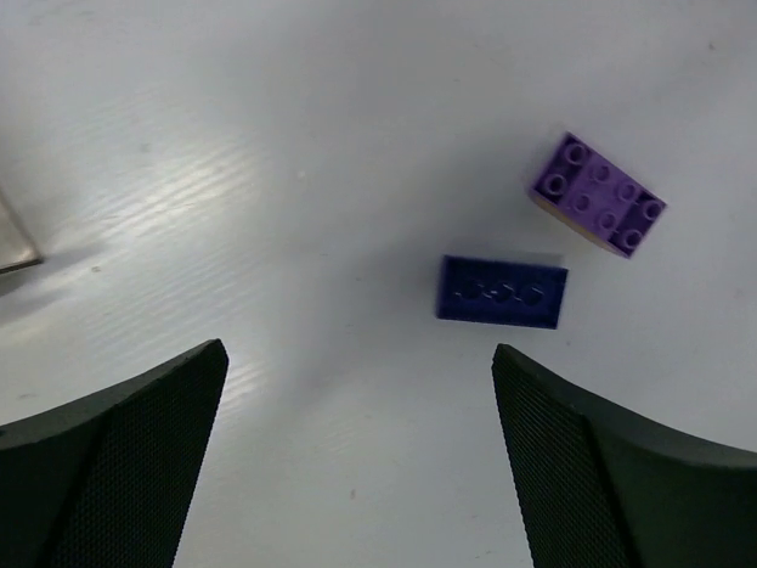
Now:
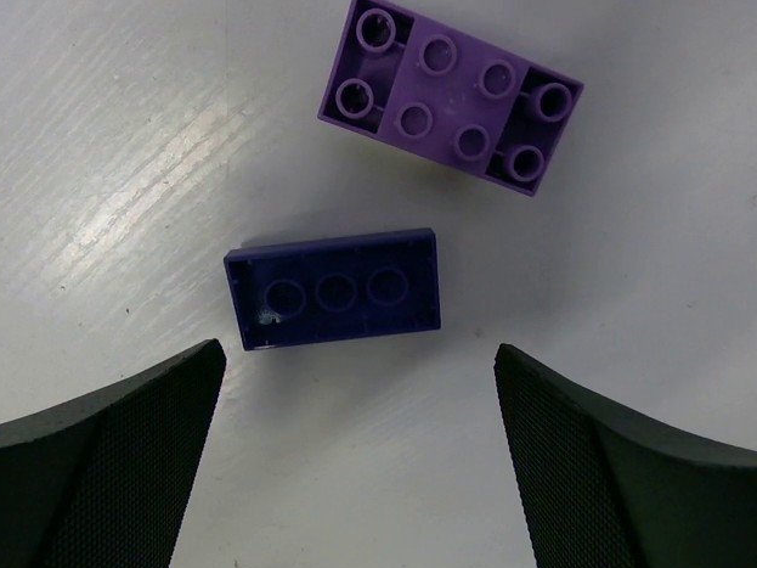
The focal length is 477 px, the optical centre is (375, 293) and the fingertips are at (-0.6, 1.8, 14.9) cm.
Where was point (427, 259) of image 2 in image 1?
[560, 283]
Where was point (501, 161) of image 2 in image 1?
[617, 236]
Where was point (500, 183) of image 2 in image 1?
[613, 247]
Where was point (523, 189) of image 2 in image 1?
[625, 253]
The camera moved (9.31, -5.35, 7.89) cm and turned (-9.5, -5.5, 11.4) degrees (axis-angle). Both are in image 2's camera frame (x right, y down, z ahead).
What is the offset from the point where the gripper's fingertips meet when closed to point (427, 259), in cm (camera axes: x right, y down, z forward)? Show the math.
In image 1: (560, 283)
Lens distortion: small
Without the rotation = (560, 283) rotated by (9.5, 5.5, -11.4) degrees = (606, 157)
Disparity in x = 606 - 427 = 179 px
Pixels from centre = 606 - 375 = 231 px
Depth = (focal length * move right - pixels from centre * move ahead) / disparity = (477 * 9.31 - 231 * 7.89) / 179 = (4440.87 - 1822.59) / 179 = 2618.28 / 179 = 14.6 cm
Right of the camera = (x - centre x) * depth / focal length = (427 - 375) * 14.6 / 477 = 1.6 cm
Down from the camera = (y - centre y) * depth / focal length = (259 - 293) * 14.6 / 477 = -1.0 cm
Offset = (right, down, depth) - fingertips = (1.6, -1.0, 14.6) - (-0.6, 1.8, 14.9) = (2.2, -2.8, -0.3) cm
Between the fingers? no
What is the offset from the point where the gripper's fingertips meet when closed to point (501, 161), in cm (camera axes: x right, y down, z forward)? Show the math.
In image 1: (617, 236)
Lens distortion: small
Without the rotation = (617, 236) rotated by (9.5, 5.5, -11.4) degrees = (664, 91)
Disparity in x = 664 - 501 = 163 px
Pixels from centre = 664 - 375 = 289 px
Depth = (focal length * move right - pixels from centre * move ahead) / disparity = (477 * 9.31 - 289 * 7.89) / 163 = (4440.87 - 2280.21) / 163 = 2160.66 / 163 = 13.3 cm
Right of the camera = (x - centre x) * depth / focal length = (501 - 375) * 13.3 / 477 = 3.5 cm
Down from the camera = (y - centre y) * depth / focal length = (161 - 293) * 13.3 / 477 = -3.7 cm
Offset = (right, down, depth) - fingertips = (3.5, -3.7, 13.3) - (-0.6, 1.8, 14.9) = (4.1, -5.5, -1.6) cm
Between the fingers? no
